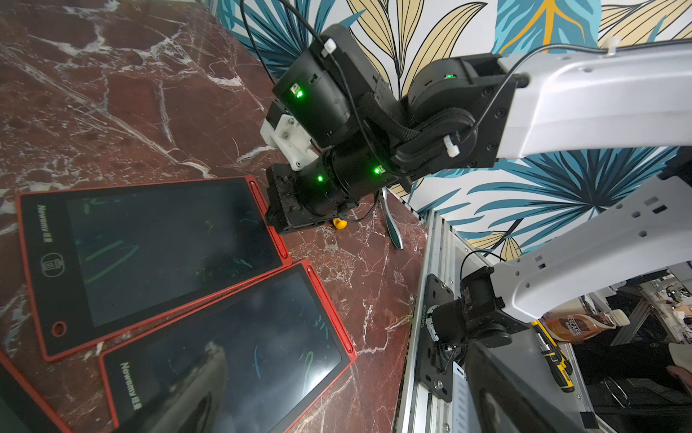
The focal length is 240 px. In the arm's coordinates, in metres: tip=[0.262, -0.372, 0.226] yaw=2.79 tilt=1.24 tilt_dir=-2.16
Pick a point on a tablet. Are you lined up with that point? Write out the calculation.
Tablet: pixel (131, 253)
Spot straight below the gripper: (222, 398)
Error right in the picture ~ -0.121 m
Error up in the picture ~ 0.105 m
Picture right, in the arm's axes = (cos(yaw), sin(yaw)) = (cos(2.79), sin(2.79)) = (-0.939, 0.344)
Picture up, in the arm's axes = (-sin(yaw), cos(yaw)) = (-0.344, -0.939)
Move = error right * picture right + error up * picture up = -0.121 * (-0.939, 0.344) + 0.105 * (-0.344, -0.939) = (0.077, -0.140) m
New position = tip + move = (0.262, -0.372) + (0.077, -0.140) = (0.339, -0.512) m
Distance to move = sqrt(0.077**2 + (-0.140)**2) = 0.160 m
Lined up (within 0.02 m)? 0.160 >= 0.02, so no
